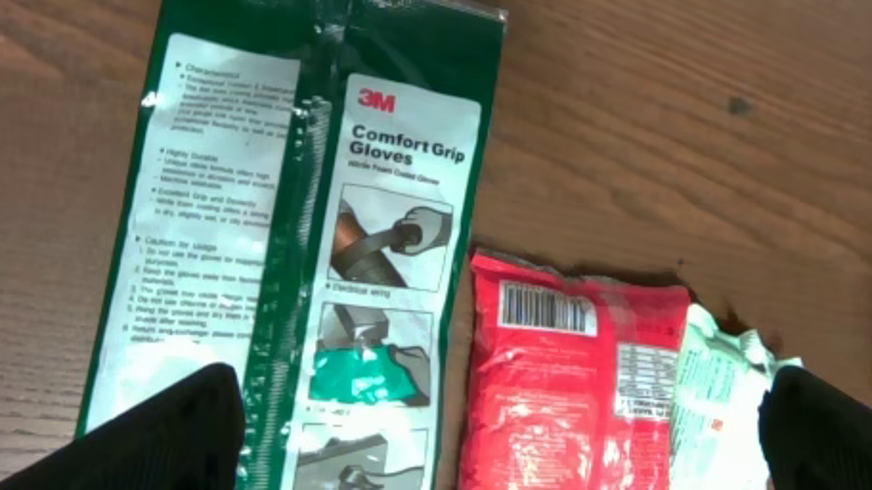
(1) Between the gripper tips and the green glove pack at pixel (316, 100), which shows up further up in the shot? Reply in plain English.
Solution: The green glove pack at pixel (316, 100) is further up in the shot.
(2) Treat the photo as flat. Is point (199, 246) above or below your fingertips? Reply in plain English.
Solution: Point (199, 246) appears above the fingertips in the photo.
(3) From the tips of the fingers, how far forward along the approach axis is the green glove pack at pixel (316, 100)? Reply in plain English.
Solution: Projected onto the approach axis, the distance from the fingertips to the green glove pack at pixel (316, 100) comes to 17.0 cm.
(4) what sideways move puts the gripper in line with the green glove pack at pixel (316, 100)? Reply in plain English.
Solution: Relative to the jaws, the side-to-side position of the green glove pack at pixel (316, 100) is 7.3 cm left.
